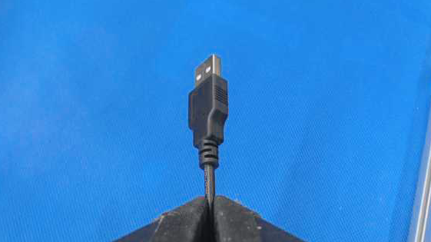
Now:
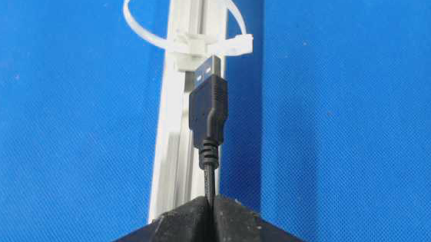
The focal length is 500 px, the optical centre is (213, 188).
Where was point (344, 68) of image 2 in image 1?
out of view
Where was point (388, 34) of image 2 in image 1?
out of view
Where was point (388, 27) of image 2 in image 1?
out of view
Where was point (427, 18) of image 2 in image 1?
out of view
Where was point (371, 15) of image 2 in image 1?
out of view
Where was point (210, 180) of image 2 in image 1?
moved
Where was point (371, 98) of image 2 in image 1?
out of view
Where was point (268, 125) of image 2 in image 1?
out of view
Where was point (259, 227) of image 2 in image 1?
on the gripper
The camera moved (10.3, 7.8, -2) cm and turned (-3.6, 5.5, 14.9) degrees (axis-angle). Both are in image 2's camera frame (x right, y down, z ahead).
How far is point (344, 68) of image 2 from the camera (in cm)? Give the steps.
In image 1: out of view, so can't triangulate
Estimated depth ≈ 27.8 cm
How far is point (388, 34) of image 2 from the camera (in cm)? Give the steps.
In image 1: out of view, so can't triangulate
Estimated depth ≈ 28.9 cm
